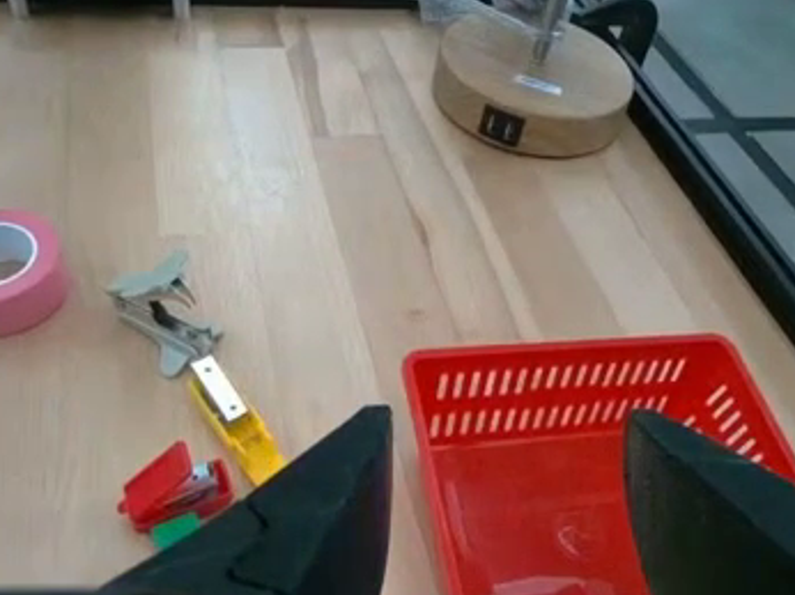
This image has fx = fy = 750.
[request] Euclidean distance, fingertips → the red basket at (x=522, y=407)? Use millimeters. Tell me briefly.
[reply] Roughly 231 mm.
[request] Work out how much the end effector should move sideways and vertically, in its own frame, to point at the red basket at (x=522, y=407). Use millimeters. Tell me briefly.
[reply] Move 25 mm to the right and 102 mm down.
